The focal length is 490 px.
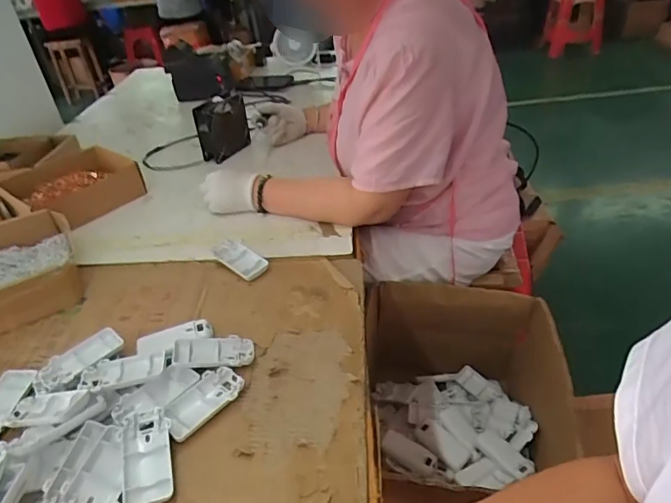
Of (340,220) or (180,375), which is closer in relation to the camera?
(180,375)

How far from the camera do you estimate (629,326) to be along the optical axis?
4.938 ft

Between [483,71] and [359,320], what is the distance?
1.343 feet

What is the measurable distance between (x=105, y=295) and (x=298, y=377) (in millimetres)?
321

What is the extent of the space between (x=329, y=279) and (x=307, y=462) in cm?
27.3

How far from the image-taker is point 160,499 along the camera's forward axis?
1.472 feet

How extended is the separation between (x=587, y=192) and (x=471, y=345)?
1.083 meters

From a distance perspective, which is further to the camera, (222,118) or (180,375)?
(222,118)

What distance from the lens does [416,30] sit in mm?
657

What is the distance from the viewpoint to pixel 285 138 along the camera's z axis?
100.9 centimetres

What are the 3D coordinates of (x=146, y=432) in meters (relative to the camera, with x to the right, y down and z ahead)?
(-0.194, 0.186, 0.497)

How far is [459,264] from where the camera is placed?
875 millimetres

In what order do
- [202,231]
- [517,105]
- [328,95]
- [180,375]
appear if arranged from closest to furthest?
[180,375]
[202,231]
[328,95]
[517,105]

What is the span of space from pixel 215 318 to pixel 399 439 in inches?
14.90

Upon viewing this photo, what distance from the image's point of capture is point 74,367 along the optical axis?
1.852 feet

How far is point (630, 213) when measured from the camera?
1.751m

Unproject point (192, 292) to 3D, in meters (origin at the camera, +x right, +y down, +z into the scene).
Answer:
(-0.199, 0.057, 0.677)

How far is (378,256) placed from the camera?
86.7cm

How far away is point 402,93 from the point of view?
671mm

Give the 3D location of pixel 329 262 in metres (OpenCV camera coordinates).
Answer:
(-0.010, 0.017, 0.724)

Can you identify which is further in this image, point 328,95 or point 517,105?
point 517,105

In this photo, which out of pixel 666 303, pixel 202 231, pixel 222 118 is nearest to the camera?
pixel 202 231
